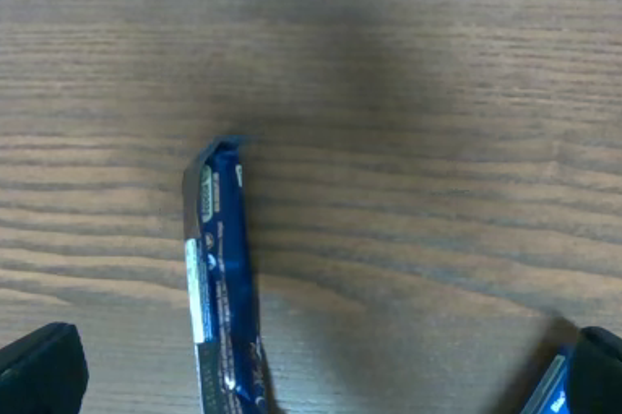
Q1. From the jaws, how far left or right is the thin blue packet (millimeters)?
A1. left: 39

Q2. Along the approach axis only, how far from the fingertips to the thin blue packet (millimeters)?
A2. 100

